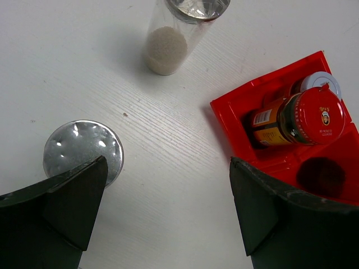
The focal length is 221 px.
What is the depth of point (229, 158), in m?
0.36
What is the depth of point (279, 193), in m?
0.08
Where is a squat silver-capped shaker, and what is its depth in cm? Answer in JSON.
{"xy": [83, 151], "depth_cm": 16.2}
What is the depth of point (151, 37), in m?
0.27
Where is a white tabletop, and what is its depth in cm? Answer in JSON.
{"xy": [168, 213], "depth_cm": 32.3}
